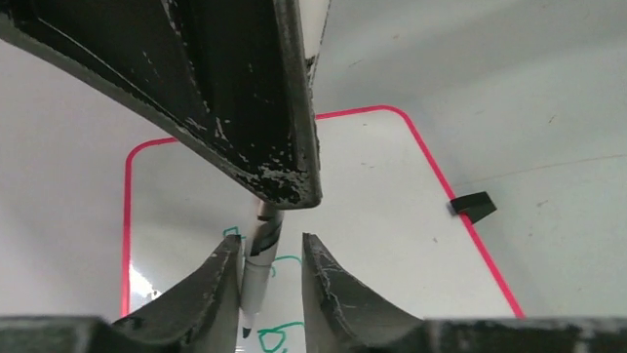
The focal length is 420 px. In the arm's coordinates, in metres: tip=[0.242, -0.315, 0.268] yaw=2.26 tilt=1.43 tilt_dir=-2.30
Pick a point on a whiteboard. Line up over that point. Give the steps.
Whiteboard: pixel (411, 250)
Going straight down, the gripper lands at: (543, 326)
Offset right in the picture ≈ -0.058 m
Offset up in the picture ≈ 0.060 m
Picture right, in the arm's axes = (cos(yaw), sin(yaw)) = (cos(2.26), sin(2.26)) = (-0.636, 0.772)
Picture up, in the arm's axes = (-sin(yaw), cos(yaw)) = (-0.772, -0.636)
Move = offset right × picture right + offset up × picture up = -0.058 × (-0.636, 0.772) + 0.060 × (-0.772, -0.636) = (-0.009, -0.083) m
New position = tip + move = (0.242, -0.315) + (-0.009, -0.083) = (0.233, -0.398) m
Distance to move = √((-0.009)² + (-0.083)²) = 0.083 m
Lined up before the move (within 0.02 m)? 0.083 ≥ 0.02, so no
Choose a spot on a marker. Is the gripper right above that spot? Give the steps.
Marker: pixel (264, 237)
Going straight down, the gripper lands at: (543, 326)
Offset right in the picture ≈ 0.018 m (measured in the arm's xy plane; from this camera angle, the point appears left of the landing spot)
Offset up in the picture ≈ -0.008 m (measured in the arm's xy plane; from this camera angle, the point appears above the landing spot)
Picture right, in the arm's axes = (cos(yaw), sin(yaw)) = (cos(2.26), sin(2.26)) = (-0.636, 0.772)
Picture up, in the arm's axes = (-sin(yaw), cos(yaw)) = (-0.772, -0.636)
Move = offset right × picture right + offset up × picture up = 0.018 × (-0.636, 0.772) + (-0.008) × (-0.772, -0.636) = (-0.005, 0.019) m
New position = tip + move = (0.242, -0.315) + (-0.005, 0.019) = (0.237, -0.296) m
Distance to move = √((-0.005)² + 0.019²) = 0.01965 m
Lined up (within 0.02 m)? 0.01965 < 0.02, so yes
